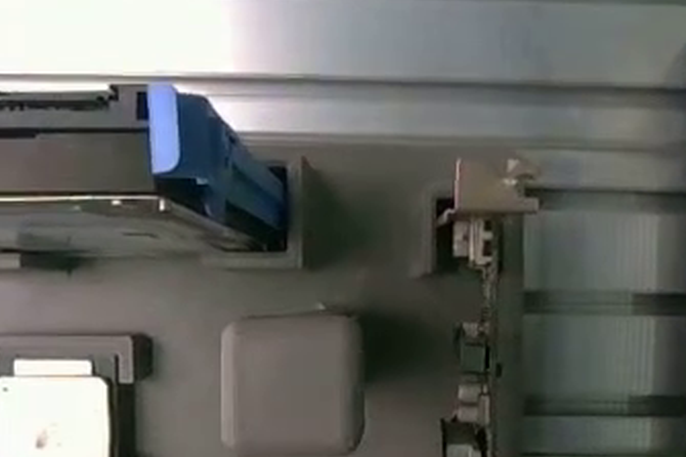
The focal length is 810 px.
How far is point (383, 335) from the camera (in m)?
0.31
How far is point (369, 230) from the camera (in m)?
0.30
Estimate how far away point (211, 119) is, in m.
0.16
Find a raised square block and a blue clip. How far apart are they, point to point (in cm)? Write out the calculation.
Raised square block: at (291, 382), depth ≈ 16.6 cm
Blue clip: at (218, 167), depth ≈ 16.4 cm
Difference in the image plane ≈ 4.6 cm
Depth difference = 16.6 − 16.4 = 0.2 cm
Total distance = √(difference in the image plane² + depth difference²) = √(4.6² + 0.2²) = 4.6 cm
